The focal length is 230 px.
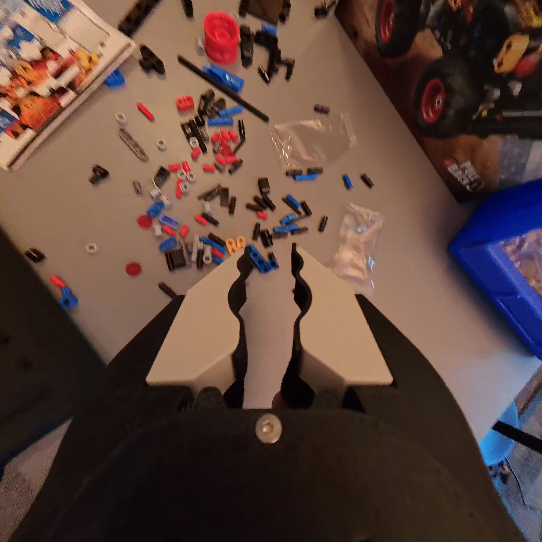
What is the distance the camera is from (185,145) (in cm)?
20.4

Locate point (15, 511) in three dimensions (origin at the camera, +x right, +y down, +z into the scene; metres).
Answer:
(-0.175, 0.165, 0.156)

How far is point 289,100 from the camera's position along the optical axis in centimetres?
23.1

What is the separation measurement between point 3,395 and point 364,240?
29.9 centimetres

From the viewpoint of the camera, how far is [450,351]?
0.823 feet

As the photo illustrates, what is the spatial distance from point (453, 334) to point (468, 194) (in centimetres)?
15.8

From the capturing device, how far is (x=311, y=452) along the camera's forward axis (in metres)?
0.046

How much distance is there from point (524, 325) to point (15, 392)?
1.434 feet

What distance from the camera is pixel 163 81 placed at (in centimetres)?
20.4

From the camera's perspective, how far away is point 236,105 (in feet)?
0.716

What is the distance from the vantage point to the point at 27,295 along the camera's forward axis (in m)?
0.156

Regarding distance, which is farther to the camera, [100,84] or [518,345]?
[518,345]

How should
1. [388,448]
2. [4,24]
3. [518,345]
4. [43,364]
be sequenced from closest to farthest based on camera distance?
[388,448] → [43,364] → [4,24] → [518,345]

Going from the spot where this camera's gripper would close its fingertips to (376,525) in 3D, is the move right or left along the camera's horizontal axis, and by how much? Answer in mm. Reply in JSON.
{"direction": "right", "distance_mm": 17}

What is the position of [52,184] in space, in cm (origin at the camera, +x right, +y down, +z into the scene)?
(-17.0, -6.7, 17.7)

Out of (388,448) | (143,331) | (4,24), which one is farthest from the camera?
(4,24)

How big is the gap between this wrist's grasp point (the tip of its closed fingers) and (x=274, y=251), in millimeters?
62

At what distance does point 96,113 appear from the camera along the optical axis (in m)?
0.189

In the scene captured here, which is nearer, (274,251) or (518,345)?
(274,251)

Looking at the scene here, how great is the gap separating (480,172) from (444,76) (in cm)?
9.9

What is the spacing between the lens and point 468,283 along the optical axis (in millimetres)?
265

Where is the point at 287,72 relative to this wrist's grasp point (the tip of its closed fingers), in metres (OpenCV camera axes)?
(0.016, -0.185, 0.077)

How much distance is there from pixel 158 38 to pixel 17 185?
17.5 cm

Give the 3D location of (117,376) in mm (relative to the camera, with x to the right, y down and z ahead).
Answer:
(-42, 29, 63)

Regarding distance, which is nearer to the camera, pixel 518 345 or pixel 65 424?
pixel 65 424

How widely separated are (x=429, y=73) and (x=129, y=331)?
354 mm

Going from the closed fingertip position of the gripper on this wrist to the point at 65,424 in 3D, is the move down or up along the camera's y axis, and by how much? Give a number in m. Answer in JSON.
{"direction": "down", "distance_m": 0.127}
